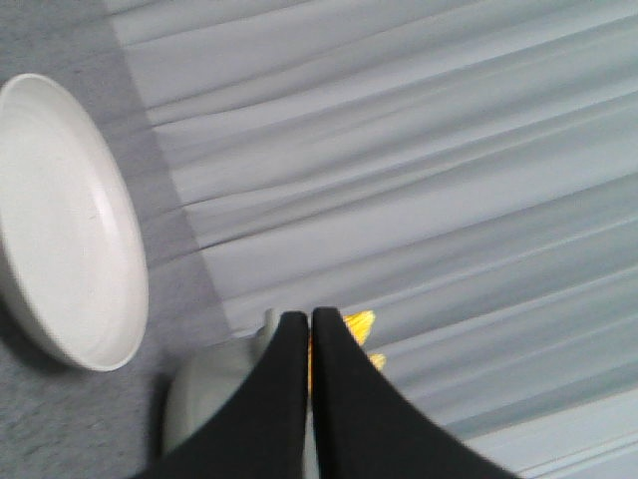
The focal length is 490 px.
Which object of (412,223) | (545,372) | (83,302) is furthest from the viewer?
(545,372)

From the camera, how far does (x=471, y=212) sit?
0.864 metres

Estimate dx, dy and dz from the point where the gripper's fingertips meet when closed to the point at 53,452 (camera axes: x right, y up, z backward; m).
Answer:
(-0.138, -0.097, -0.151)

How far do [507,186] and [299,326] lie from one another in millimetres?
835

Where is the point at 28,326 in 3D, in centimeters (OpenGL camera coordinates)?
(-14.3, -5.5, -25.6)

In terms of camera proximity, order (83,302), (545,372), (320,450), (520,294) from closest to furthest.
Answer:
(320,450), (83,302), (520,294), (545,372)

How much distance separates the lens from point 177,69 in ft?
2.319

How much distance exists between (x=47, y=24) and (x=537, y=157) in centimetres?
76.2

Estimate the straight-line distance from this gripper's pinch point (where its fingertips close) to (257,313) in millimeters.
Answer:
798

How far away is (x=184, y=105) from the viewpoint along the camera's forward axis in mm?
740

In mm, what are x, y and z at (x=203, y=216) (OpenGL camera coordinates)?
(-167, 6, -802)

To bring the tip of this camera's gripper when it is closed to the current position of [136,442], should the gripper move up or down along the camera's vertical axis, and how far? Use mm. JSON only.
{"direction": "down", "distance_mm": 137}

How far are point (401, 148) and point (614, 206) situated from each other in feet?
1.433

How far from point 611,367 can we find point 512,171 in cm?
56.3

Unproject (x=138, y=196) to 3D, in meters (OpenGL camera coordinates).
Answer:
(-0.192, 0.027, -0.564)

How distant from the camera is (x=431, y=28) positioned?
0.753 m

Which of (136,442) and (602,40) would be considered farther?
(602,40)

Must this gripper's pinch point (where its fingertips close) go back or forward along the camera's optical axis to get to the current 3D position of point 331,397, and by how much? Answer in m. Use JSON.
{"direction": "back", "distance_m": 0.041}

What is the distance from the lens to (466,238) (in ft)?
2.964

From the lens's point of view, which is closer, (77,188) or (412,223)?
(77,188)

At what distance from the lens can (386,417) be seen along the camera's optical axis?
0.239 feet

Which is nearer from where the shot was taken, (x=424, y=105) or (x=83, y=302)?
(x=83, y=302)

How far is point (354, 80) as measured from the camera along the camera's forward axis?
0.743 metres

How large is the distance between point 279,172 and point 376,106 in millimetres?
186

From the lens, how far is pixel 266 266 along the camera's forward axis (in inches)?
33.63

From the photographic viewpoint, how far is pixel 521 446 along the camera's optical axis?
3.901 ft

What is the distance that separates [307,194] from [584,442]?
965 mm
